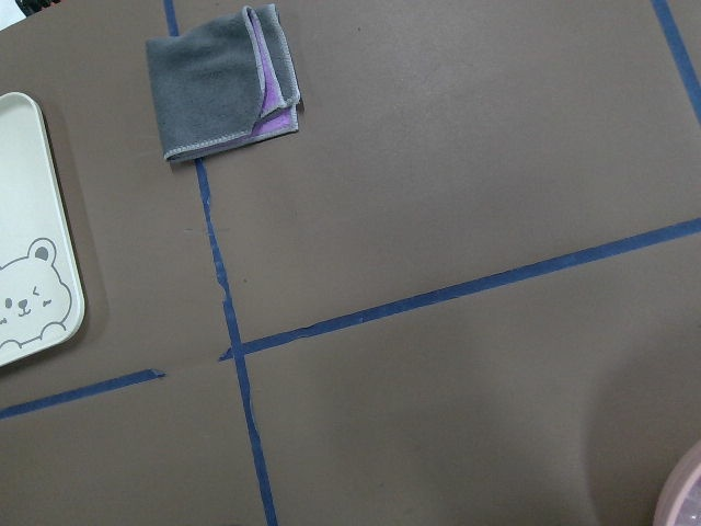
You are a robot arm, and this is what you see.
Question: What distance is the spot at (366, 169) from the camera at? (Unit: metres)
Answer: The depth is 0.430 m.

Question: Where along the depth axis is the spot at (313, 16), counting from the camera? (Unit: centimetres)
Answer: Looks like 45.7 cm.

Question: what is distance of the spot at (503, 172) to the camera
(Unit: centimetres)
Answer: I'd say 40.2 cm.

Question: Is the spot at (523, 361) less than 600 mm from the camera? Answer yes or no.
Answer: yes

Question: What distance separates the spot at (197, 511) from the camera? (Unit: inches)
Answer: I'd estimate 17.2 in.

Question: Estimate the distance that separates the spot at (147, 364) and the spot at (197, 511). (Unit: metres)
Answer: roughly 0.135 m

